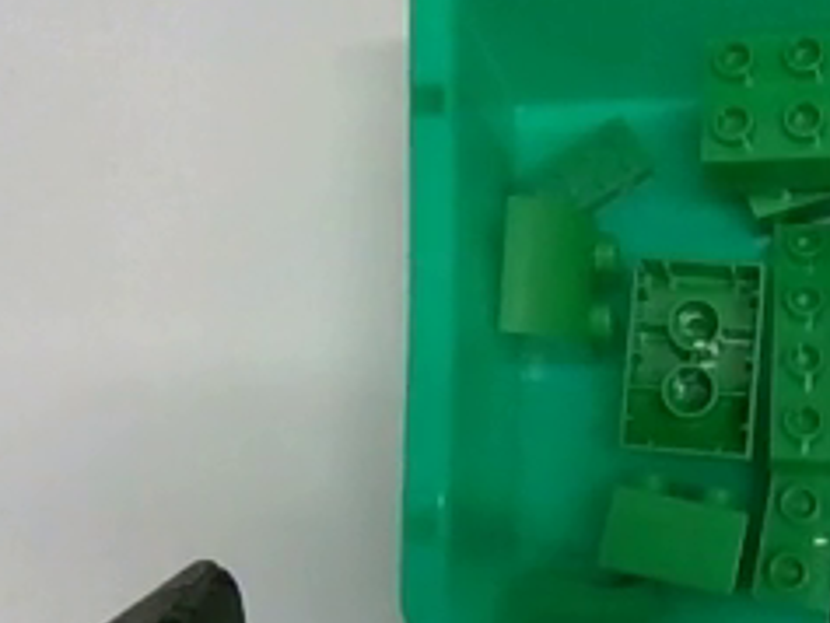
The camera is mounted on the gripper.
**Question:** Confirm or deny: the green lego located at (695,309) is wider than 1.5 cm. Write 1 for yes and 0 for no.
**Answer:** 1

